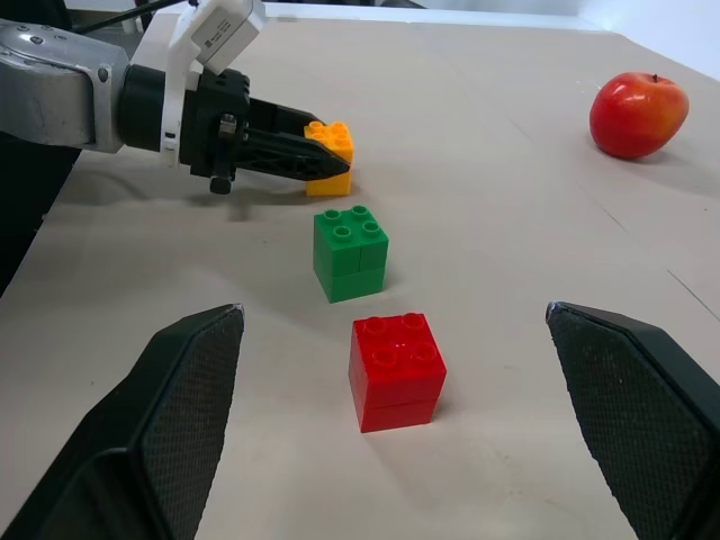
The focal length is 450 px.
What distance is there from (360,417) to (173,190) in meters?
0.217

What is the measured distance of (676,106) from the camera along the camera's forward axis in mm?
383

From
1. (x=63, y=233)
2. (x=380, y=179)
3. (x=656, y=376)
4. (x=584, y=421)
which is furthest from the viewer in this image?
(x=380, y=179)

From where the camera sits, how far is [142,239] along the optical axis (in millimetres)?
275

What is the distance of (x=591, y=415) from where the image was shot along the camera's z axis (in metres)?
0.085

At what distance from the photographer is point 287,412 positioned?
0.655 feet

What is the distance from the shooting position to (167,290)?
0.809 ft

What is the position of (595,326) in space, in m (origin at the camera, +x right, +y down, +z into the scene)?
(0.045, 0.011, 0.083)

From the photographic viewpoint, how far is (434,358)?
17.8 cm

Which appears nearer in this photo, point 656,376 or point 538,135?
point 656,376

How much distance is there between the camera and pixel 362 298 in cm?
25.6

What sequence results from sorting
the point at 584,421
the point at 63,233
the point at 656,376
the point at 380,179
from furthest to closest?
the point at 380,179, the point at 63,233, the point at 584,421, the point at 656,376

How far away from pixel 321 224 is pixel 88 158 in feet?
0.722

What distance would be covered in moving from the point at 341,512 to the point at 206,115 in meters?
0.218

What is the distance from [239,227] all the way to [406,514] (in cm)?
19.6

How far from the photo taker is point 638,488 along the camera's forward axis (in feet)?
0.234

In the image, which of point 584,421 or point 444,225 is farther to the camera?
point 444,225

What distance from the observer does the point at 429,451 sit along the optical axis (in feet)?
0.626

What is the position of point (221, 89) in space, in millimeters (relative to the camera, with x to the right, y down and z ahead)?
(-76, -102, 253)

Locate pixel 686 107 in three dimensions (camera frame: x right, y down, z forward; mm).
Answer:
(295, -143, 390)

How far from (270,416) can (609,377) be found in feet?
0.497

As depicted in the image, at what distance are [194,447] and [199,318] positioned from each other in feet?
0.079
